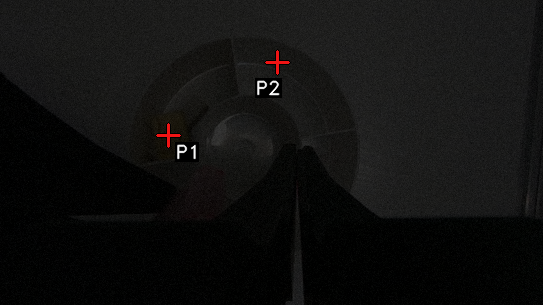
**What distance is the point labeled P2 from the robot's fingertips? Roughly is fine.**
13cm in a straight line.

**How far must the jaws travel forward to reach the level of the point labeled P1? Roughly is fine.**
7cm from the fingertips.

